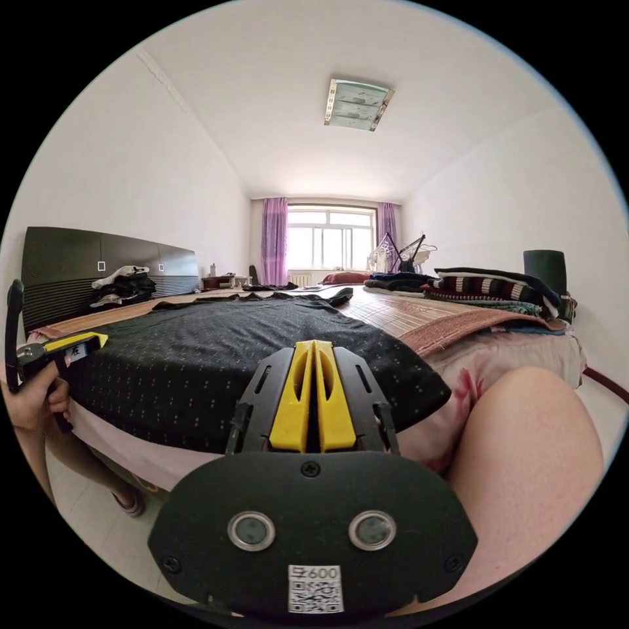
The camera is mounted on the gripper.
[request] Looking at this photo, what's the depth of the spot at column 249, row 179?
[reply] 3358 millimeters.
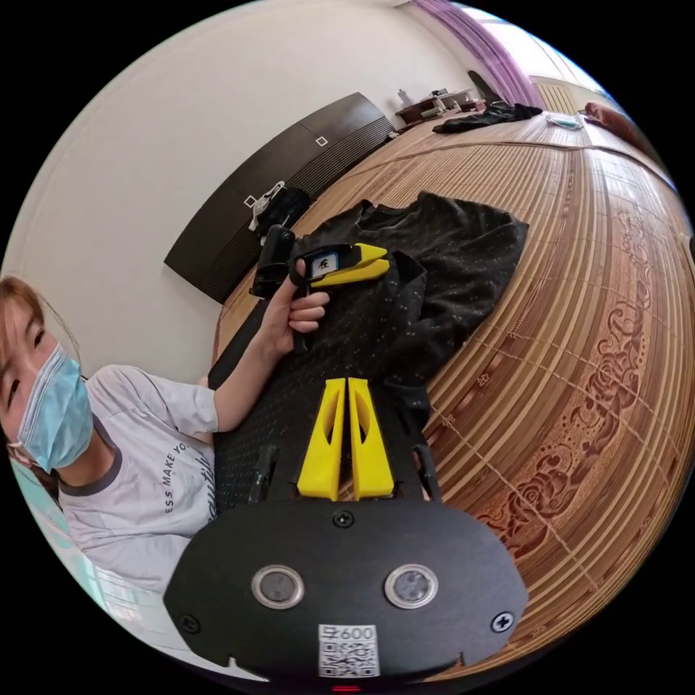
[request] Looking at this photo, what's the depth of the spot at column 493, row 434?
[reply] 123 millimeters.
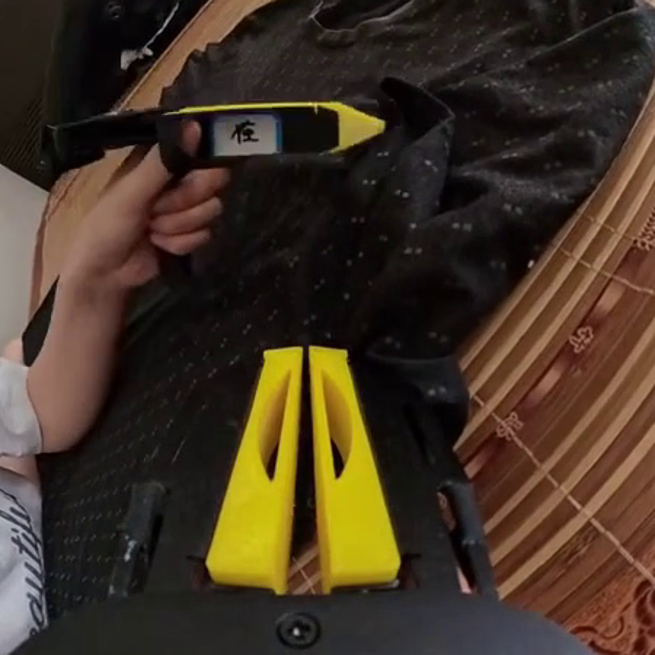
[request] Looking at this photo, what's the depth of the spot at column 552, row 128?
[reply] 181 millimeters.
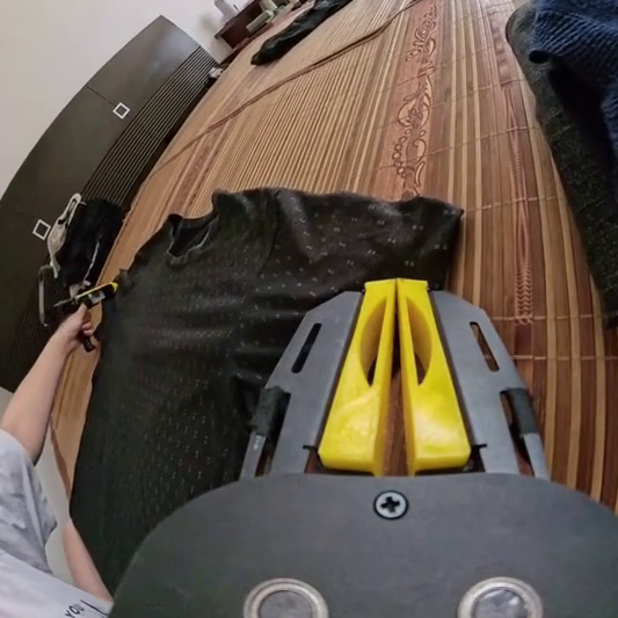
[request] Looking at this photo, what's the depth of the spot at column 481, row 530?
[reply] 40 millimeters.
